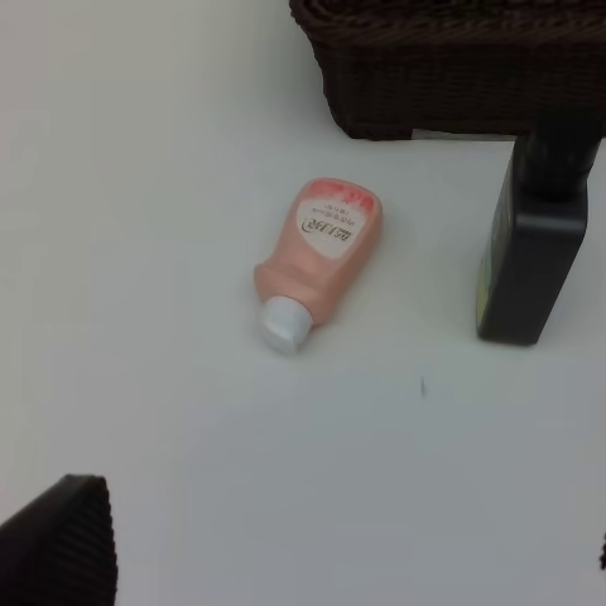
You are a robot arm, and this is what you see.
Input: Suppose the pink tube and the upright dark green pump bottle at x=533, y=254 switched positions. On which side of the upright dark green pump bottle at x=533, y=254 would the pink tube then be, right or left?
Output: right
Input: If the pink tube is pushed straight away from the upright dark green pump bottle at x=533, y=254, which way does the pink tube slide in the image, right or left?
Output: left
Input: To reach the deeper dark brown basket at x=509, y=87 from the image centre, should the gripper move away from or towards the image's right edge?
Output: towards
